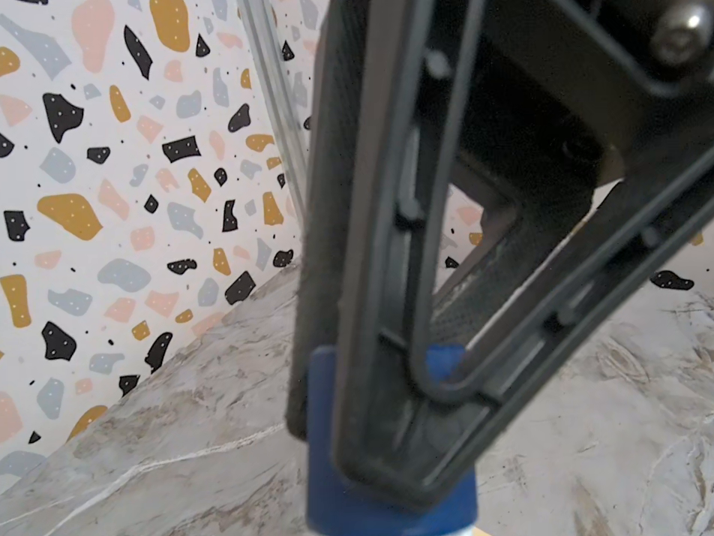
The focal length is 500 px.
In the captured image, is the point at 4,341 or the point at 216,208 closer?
the point at 4,341

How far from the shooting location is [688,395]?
1.320ft

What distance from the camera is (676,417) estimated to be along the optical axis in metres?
0.385

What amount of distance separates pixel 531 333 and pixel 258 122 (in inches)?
29.86

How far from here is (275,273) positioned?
2.705 ft

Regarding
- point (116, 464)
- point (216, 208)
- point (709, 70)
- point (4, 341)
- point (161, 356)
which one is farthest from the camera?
point (216, 208)

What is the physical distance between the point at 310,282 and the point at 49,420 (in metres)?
0.591

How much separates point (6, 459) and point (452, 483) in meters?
0.611

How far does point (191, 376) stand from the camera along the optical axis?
0.598 metres

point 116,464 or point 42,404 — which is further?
point 42,404

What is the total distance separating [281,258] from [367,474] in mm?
785

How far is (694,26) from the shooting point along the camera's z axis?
6.4 centimetres

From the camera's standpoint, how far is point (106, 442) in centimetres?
53.0

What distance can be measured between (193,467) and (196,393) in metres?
0.112

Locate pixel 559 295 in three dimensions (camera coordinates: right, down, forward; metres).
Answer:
(0.028, 0.004, 0.066)

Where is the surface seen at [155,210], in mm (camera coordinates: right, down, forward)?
(-241, -59, 654)

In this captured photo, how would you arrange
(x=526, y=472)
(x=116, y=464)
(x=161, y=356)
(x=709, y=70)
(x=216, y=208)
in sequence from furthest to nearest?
(x=216, y=208)
(x=161, y=356)
(x=116, y=464)
(x=526, y=472)
(x=709, y=70)

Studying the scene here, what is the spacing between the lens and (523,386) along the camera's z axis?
0.064m

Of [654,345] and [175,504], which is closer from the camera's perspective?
[175,504]

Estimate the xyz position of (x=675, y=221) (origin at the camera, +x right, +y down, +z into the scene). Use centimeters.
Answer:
(4.5, -0.6, 6.8)

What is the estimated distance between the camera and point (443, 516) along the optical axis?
6.3cm

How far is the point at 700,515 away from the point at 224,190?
64.7 cm

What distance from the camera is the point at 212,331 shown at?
2.233 ft
